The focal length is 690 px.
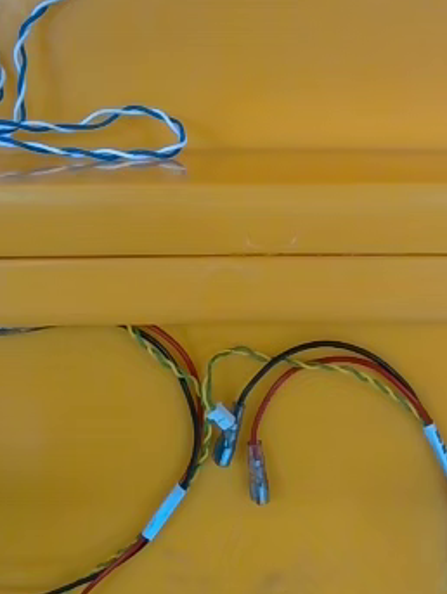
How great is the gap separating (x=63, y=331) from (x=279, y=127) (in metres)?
0.09

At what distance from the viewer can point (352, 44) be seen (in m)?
0.20

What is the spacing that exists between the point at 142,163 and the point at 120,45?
0.112 ft

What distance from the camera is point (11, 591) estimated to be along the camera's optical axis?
0.804 feet

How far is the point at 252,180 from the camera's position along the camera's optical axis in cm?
15.8

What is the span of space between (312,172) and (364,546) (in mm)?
138

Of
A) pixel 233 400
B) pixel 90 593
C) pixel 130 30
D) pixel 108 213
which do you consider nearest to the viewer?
pixel 108 213

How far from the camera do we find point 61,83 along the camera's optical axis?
20.5 centimetres

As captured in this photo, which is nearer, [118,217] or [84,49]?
[118,217]

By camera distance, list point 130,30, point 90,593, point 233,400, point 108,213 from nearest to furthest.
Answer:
point 108,213 < point 130,30 < point 233,400 < point 90,593

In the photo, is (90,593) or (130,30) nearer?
(130,30)

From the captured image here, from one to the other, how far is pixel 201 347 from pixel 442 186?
0.326 feet

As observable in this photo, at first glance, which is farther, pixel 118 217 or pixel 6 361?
pixel 6 361

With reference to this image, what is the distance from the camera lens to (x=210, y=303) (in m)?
0.15

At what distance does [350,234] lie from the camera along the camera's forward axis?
14.9 centimetres

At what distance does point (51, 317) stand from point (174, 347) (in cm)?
7.0

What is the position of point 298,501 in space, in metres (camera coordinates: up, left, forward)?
(-0.072, -0.026, 0.233)

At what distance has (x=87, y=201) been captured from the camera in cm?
15.0

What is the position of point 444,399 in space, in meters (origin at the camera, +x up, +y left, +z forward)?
(-0.034, -0.074, 0.223)

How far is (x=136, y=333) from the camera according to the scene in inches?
8.63

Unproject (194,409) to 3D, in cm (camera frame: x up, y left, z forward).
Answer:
(-3.7, 0.9, 22.5)

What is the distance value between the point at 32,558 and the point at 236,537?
7.5 centimetres

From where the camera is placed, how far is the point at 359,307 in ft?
0.50
